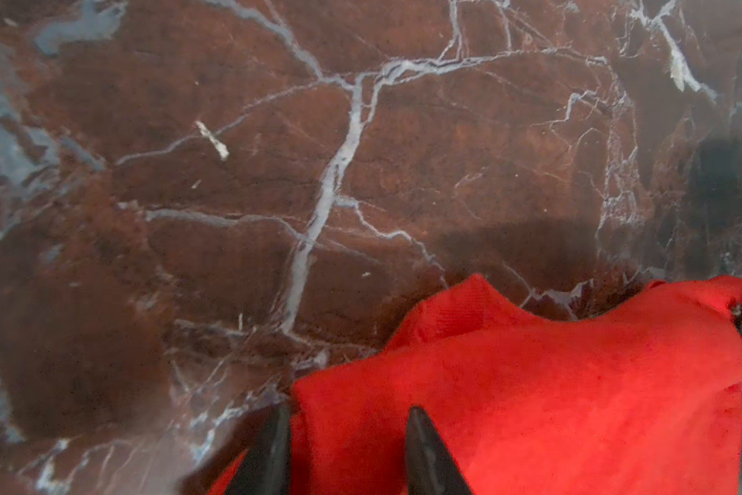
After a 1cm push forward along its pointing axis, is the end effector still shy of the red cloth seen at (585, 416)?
yep

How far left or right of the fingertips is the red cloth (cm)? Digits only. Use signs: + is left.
-7.8

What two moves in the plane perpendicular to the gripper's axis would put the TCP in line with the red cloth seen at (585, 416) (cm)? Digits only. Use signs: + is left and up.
-7.8, -2.8

